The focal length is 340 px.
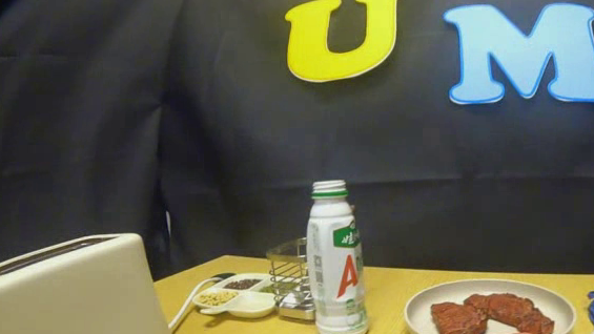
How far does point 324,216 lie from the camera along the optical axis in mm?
360

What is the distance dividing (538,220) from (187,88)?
993mm

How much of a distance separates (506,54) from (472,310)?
57.2 centimetres

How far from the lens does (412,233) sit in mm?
633

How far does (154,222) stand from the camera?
979 millimetres

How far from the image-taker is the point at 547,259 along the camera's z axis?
19.19 inches

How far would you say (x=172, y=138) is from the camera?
0.989 m

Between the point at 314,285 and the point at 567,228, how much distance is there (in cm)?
49.5

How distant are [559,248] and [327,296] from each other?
47.6 cm

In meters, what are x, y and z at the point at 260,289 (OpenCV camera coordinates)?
(-0.072, 0.229, 0.542)

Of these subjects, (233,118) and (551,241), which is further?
(233,118)

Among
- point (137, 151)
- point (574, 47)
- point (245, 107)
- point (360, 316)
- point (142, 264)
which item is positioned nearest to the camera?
point (142, 264)

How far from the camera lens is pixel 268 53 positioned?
0.859m

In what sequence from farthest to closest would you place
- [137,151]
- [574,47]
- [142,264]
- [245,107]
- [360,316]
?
[137,151], [245,107], [574,47], [360,316], [142,264]

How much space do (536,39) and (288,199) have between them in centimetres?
67.8

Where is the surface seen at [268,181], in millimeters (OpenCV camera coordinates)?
(-68, 36, 813)

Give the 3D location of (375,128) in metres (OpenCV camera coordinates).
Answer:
(0.159, -0.094, 0.695)

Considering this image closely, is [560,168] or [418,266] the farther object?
[418,266]

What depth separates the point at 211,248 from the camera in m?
0.924

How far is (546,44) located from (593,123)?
0.707ft

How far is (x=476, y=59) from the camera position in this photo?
1.962 feet

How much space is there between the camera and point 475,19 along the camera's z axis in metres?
0.606
